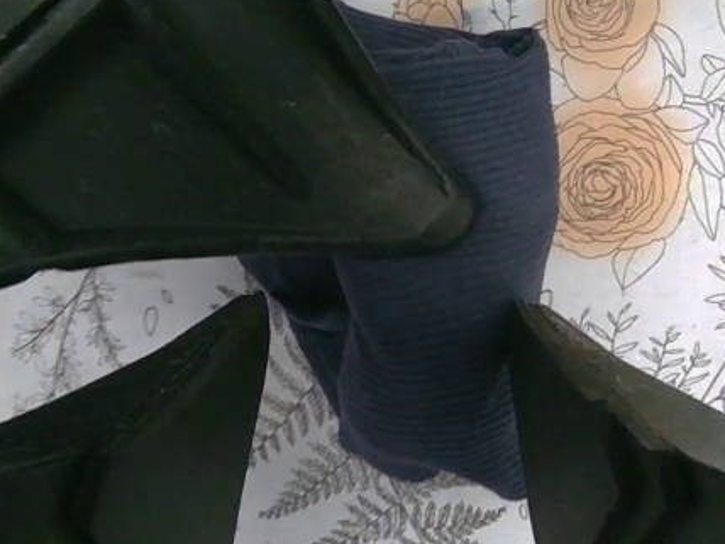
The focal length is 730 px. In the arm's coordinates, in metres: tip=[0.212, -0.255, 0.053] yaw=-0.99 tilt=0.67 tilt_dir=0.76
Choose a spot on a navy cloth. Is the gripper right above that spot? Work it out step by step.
Navy cloth: pixel (398, 319)
Spot straight below the gripper: (386, 316)
Error right in the picture ≈ 0.003 m
Error up in the picture ≈ -0.002 m
Picture right, in the arm's axes = (cos(yaw), sin(yaw)) = (cos(-0.99), sin(-0.99)) = (0.549, -0.836)
Picture up, in the arm's axes = (-sin(yaw), cos(yaw)) = (0.836, 0.549)
Move = error right × picture right + error up × picture up = 0.003 × (0.549, -0.836) + (-0.002) × (0.836, 0.549) = (0.000, -0.004) m
Target = tip + move = (0.212, -0.255) + (0.000, -0.004) = (0.212, -0.259) m
Distance to move = √(0.000² + (-0.004)²) = 0.004 m
Lined up (within 0.02 m)? 0.004 < 0.02, so yes
